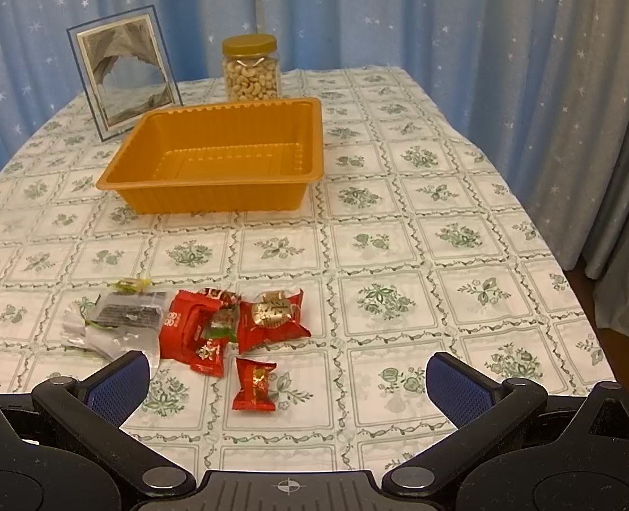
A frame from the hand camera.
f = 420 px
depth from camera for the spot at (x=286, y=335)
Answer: ~355 millimetres
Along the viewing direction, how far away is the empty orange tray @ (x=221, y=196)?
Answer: ~479 millimetres
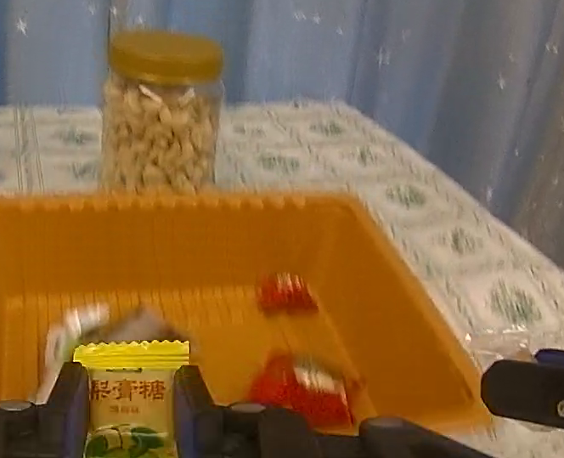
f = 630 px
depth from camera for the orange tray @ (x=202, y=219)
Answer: ~412 millimetres
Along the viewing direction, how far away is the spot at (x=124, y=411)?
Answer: ~138 millimetres
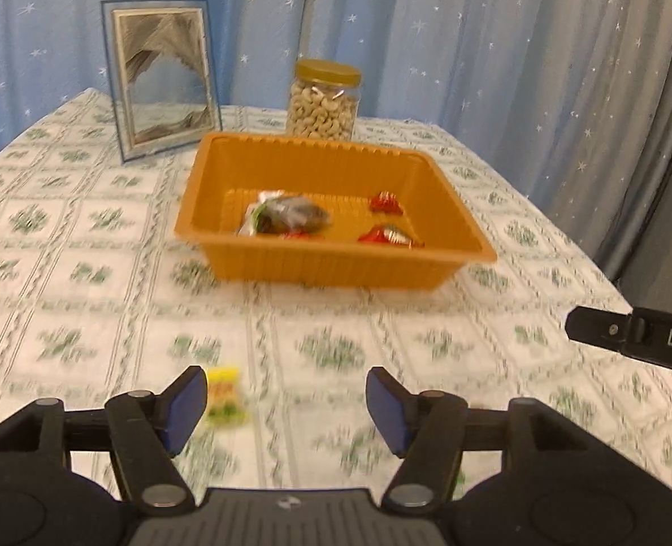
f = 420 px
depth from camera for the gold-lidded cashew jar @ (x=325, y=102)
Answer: ~532 millimetres
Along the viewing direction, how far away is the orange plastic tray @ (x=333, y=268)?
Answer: ~351 millimetres
